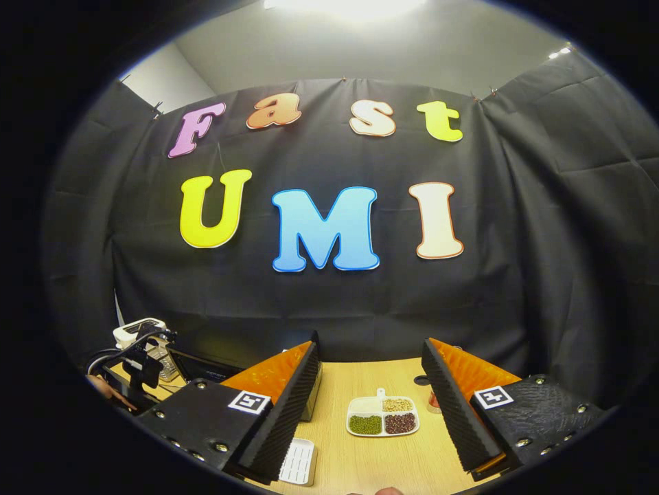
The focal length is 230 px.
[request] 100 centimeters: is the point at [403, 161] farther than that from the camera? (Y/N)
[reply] N.
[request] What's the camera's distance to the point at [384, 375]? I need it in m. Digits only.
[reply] 0.499
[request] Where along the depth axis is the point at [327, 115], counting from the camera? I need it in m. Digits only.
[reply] 0.702
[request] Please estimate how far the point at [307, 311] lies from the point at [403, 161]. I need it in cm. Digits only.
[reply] 64.4
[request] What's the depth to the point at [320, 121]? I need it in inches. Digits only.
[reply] 27.6
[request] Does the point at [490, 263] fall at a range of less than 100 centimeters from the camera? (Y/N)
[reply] Y.
